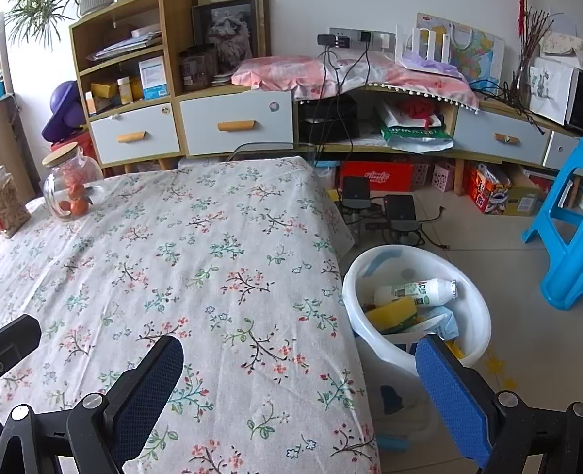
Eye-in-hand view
- What distance is there between the spot at pixel [401, 126] and the spot at pixel [139, 82]?
[1] 0.963m
[2] 1.836m
- [1]
- What distance is there between the spot at pixel [521, 121] and the spot at pixel [134, 190]?
[1] 1.246m
[2] 0.787m
- [1]
- What distance is there between the spot at pixel [259, 124] and the spot at pixel [519, 123]?
[1] 4.251m
[2] 0.954m
[3] 2.584m
[4] 1.570m
- [2]
- Which is at a greater distance from the camera, the spot at pixel [519, 123] or the spot at pixel [128, 405]?
[1] the spot at pixel [128, 405]
[2] the spot at pixel [519, 123]
- [2]
- Let me know whether the spot at pixel [521, 121] is farther from the camera than 2m.
[1] Yes
[2] No
- [2]
- Give the depth of the spot at pixel [139, 82] relative to the camera.
[1] 0.434m
[2] 1.844m
[3] 3.800m
[4] 0.895m
- [4]
